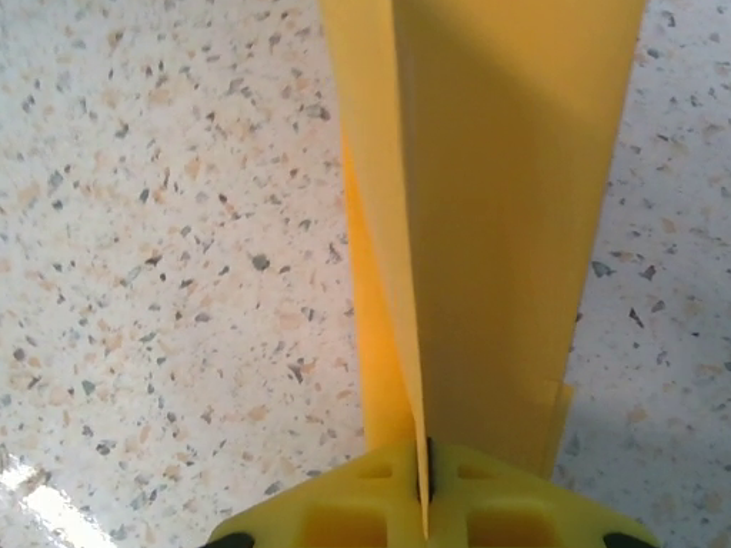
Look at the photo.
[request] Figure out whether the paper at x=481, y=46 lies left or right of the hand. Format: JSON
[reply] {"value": "right"}
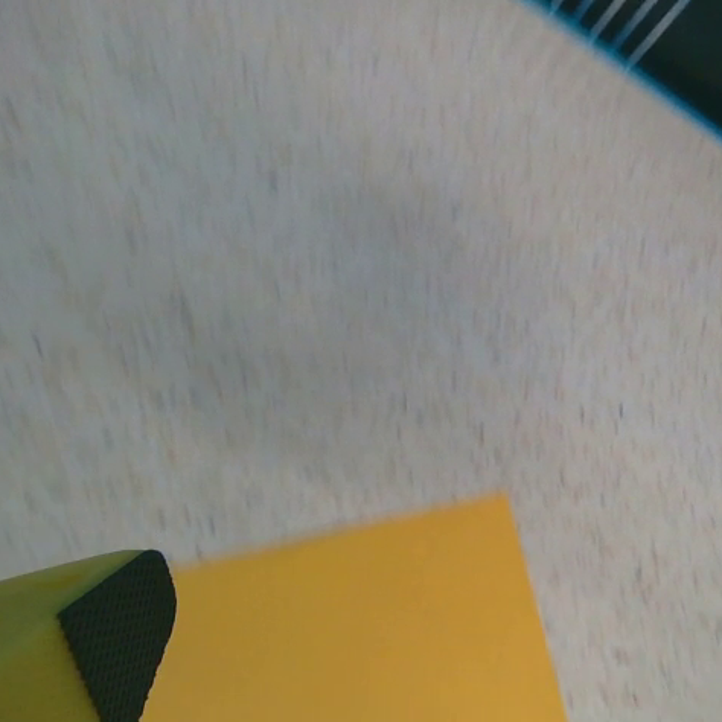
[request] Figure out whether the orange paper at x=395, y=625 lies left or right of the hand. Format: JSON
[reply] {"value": "left"}
